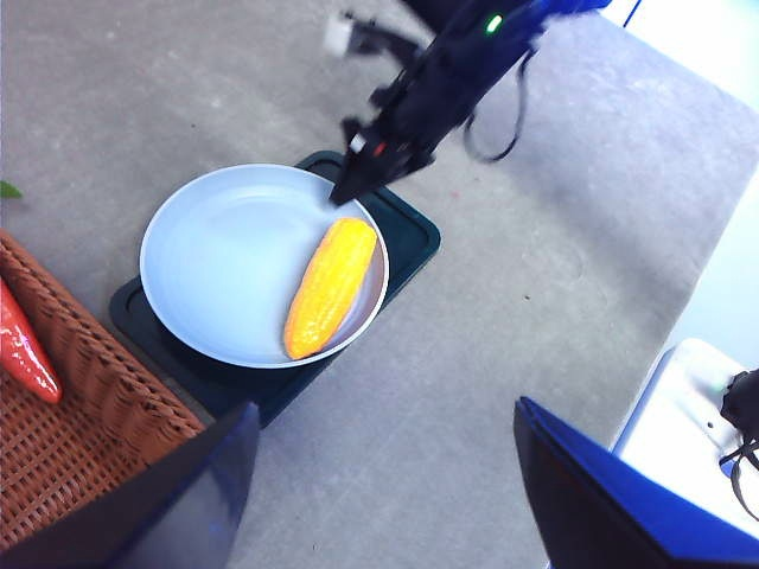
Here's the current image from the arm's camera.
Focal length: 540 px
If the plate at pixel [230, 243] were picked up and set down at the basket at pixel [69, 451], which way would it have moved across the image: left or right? left
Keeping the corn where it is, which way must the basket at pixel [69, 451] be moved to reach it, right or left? right
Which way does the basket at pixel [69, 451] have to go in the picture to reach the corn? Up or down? up
